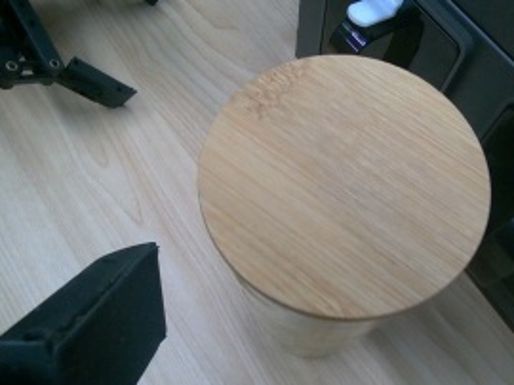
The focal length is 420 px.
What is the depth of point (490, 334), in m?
0.24
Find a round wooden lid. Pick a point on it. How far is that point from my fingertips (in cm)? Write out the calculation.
Where the fingertips would meet: at (340, 252), depth ≈ 11.2 cm
Round wooden lid: at (345, 185), depth ≈ 9.3 cm
Ahead = object depth − fingertip depth = 9.3 − 11.2 = -1.9 cm
Right of the fingertips ≈ 0.0 cm
Down from the fingertips ≈ -1.6 cm
Distance = √(ahead² + right² + down²) = √((-1.9)² + 0.0² + (-1.6)²) = 2.5 cm
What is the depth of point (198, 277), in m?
0.24
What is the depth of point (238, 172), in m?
0.09
